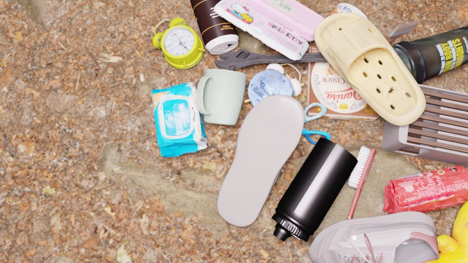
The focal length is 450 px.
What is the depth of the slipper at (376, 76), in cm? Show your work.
Edges: (327, 16), (416, 120)
Actual size parallel to the image plane ≈ 24.7 cm
Apparent size = √((416 - 327)² + (120 - 16)²) = 137 px
Distance from the camera = focal length · actual size / apparent size = 450 · 24.7 / 137 = 81.1 cm
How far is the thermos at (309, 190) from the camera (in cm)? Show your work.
Edges: (340, 146), (282, 240)
Actual size parallel to the image plane ≈ 20.8 cm
Apparent size = √((340 - 282)² + (240 - 146)²) = 110 px
Distance from the camera = focal length · actual size / apparent size = 450 · 20.8 / 110 = 85.1 cm
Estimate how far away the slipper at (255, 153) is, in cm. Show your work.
Edges: (290, 96), (222, 218)
Actual size parallel to the image plane ≈ 27.0 cm
Apparent size = √((290 - 222)² + (218 - 96)²) = 140 px
Distance from the camera = focal length · actual size / apparent size = 450 · 27.0 / 140 = 86.8 cm
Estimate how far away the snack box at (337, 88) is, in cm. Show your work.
Edges: (308, 63), (364, 120)
Actual size parallel to the image plane ≈ 16.4 cm
Apparent size = √((364 - 308)² + (120 - 63)²) = 80 px
Distance from the camera = focal length · actual size / apparent size = 450 · 16.4 / 80 = 92.2 cm
